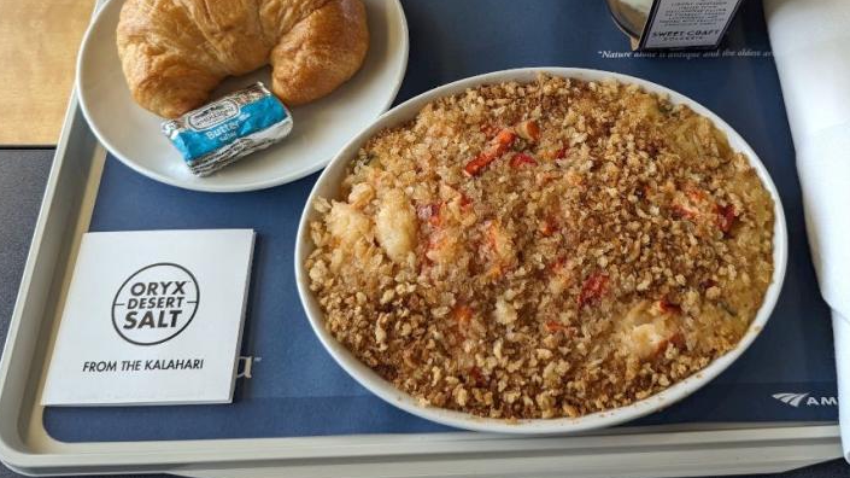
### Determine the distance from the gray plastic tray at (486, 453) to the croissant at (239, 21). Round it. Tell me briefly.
Best guess: 8 inches.

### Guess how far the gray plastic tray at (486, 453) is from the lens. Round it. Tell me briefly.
Maybe 15 inches.

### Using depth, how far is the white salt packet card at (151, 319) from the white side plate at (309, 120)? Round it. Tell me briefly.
Roughly 4 inches.

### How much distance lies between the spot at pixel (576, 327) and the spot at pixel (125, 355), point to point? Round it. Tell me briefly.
approx 7 inches

